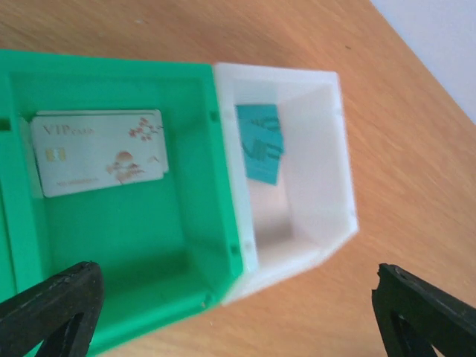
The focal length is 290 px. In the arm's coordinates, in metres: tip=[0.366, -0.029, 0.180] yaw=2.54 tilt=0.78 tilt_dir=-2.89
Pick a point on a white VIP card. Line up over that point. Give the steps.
White VIP card: at (88, 150)
Where the gripper would land: (127, 235)
Gap right in the image ≈ -0.033 m
Gap up in the image ≈ 0.064 m
Image right, in the arm's axes = (cos(yaw), sin(yaw)) = (cos(2.54), sin(2.54)) = (-0.824, 0.566)
Image up, in the arm's axes = (-sin(yaw), cos(yaw)) = (-0.566, -0.824)
Move = gap right × image right + gap up × image up = -0.033 × (-0.824, 0.566) + 0.064 × (-0.566, -0.824) = (-0.009, -0.071) m
Goal = tip + move = (0.366, -0.029) + (-0.009, -0.071) = (0.357, -0.100) m
Distance to move = √((-0.009)² + (-0.071)²) = 0.072 m
Lined up before the move (within 0.02 m)? 0.072 ≥ 0.02, so no
